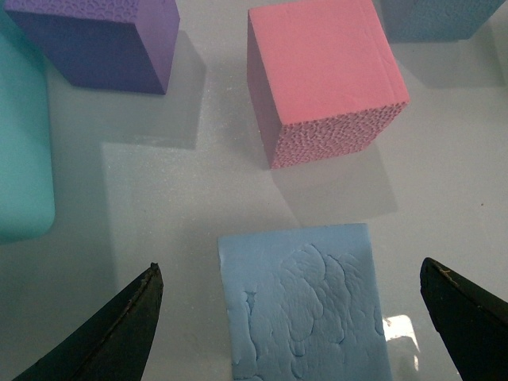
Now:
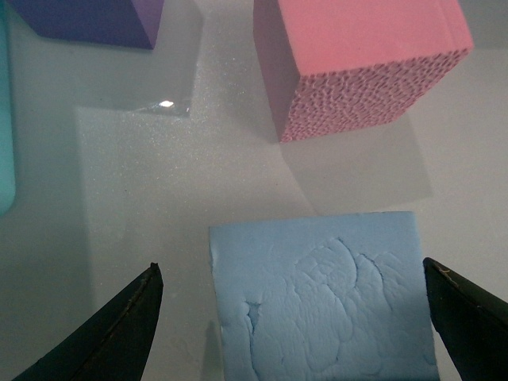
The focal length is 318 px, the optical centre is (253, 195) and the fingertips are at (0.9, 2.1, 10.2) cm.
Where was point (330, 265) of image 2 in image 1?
[306, 263]
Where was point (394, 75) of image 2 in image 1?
[354, 120]
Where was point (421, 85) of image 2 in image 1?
[377, 125]
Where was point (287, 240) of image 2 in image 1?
[274, 246]
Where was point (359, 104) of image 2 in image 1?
[331, 140]
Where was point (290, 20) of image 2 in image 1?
[274, 83]
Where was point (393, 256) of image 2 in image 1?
[352, 256]
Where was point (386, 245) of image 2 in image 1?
[347, 248]
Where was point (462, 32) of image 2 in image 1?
[401, 89]
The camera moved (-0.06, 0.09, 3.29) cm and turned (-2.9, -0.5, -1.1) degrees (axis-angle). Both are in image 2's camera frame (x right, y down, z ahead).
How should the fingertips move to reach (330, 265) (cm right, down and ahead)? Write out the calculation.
Match in image 1: (306, 263)
Lens distortion: small
Without the rotation = (306, 263) rotated by (2.9, 0.5, 1.1) degrees = (307, 247)
Parallax in x = 307 - 330 = -23 px
Pixels from centre = 307 - 253 = 54 px
Depth = (focal length * move right - pixels from centre * move ahead) / parallax = (318 * (-0.06) - 54 * 3.29) / (-23) = (-19.08 - 177.66) / (-23) = -196.74 / (-23) = 8.6 cm
Right of the camera = (x - centre x) * depth / focal length = (330 - 253) * 8.6 / 318 = 2.1 cm
Down from the camera = (y - centre y) * depth / focal length = (265 - 195) * 8.6 / 318 = 1.9 cm
Offset = (right, down, depth) - fingertips = (2.1, 1.9, 8.6) - (0.9, 2.1, 10.2) = (1.2, -0.2, -1.6) cm
Between the fingers? maybe
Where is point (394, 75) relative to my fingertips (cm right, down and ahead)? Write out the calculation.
Match in image 1: (354, 120)
Lens distortion: small
Without the rotation = (354, 120) rotated by (2.9, 0.5, 1.1) degrees = (360, 105)
Parallax in x = 360 - 394 = -34 px
Pixels from centre = 360 - 253 = 107 px
Depth = (focal length * move right - pixels from centre * move ahead) / parallax = (318 * (-0.06) - 107 * 3.29) / (-34) = (-19.08 - 352.03) / (-34) = -371.11 / (-34) = 10.9 cm
Right of the camera = (x - centre x) * depth / focal length = (394 - 253) * 10.9 / 318 = 4.8 cm
Down from the camera = (y - centre y) * depth / focal length = (75 - 195) * 10.9 / 318 = -4.1 cm
Offset = (right, down, depth) - fingertips = (4.8, -4.1, 10.9) - (0.9, 2.1, 10.2) = (3.9, -6.2, 0.7) cm
Between the fingers? no
